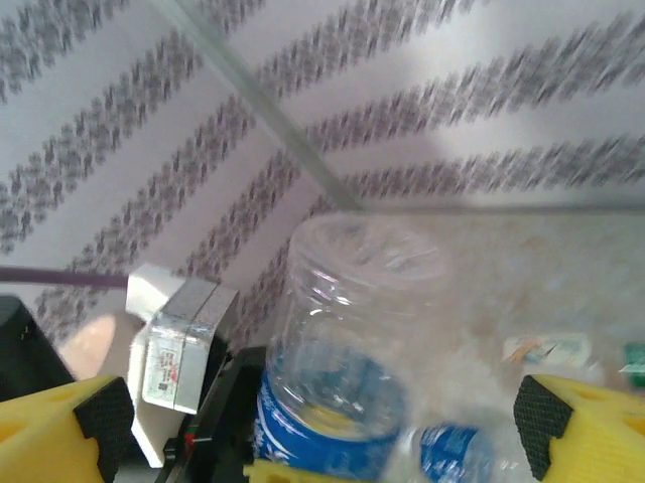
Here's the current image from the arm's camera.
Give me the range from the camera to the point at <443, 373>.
50.4 cm.
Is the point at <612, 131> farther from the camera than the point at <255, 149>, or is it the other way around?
The point at <255, 149>.
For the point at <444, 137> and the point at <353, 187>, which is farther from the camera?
The point at <353, 187>.
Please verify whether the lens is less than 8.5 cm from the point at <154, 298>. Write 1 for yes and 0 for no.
0
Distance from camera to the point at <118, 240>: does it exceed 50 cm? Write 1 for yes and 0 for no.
1
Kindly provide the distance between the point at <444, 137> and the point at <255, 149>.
35.6 cm.
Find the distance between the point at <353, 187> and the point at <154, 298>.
70.2 cm.
